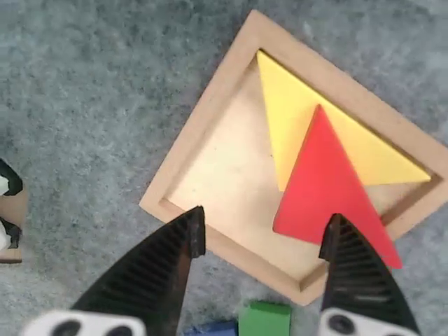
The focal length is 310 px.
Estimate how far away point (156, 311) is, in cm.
7.9
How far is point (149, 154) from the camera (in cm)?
17.9
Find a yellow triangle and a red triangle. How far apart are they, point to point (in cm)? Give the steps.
Yellow triangle: pixel (291, 119), depth ≈ 14.3 cm
Red triangle: pixel (325, 189), depth ≈ 15.0 cm
Gap across the image ≈ 3.7 cm
Depth gap = 15.0 - 14.3 = 0.7 cm
Distance = sqrt(gap across the image^2 + depth gap^2) = sqrt(3.7^2 + 0.7^2) = 3.8 cm
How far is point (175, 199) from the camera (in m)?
0.19
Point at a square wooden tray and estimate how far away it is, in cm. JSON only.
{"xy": [205, 115], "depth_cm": 15.1}
